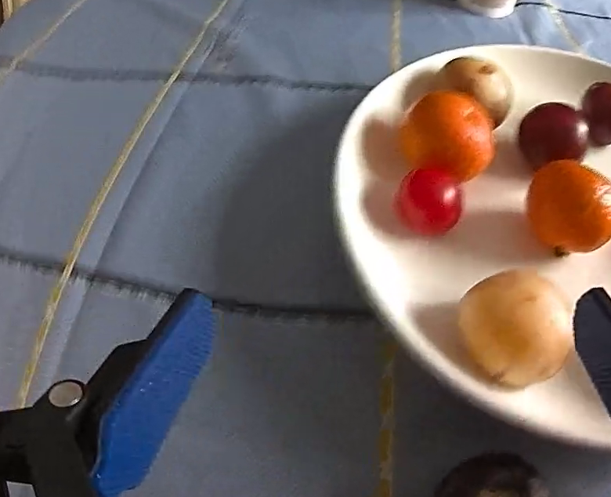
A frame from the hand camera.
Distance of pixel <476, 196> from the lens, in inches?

9.3 in

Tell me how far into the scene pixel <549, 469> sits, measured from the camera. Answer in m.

0.157 m

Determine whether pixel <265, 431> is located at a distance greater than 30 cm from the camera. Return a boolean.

false

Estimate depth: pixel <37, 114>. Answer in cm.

30.0 cm

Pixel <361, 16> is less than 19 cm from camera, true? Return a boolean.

false

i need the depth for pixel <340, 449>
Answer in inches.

6.8 in

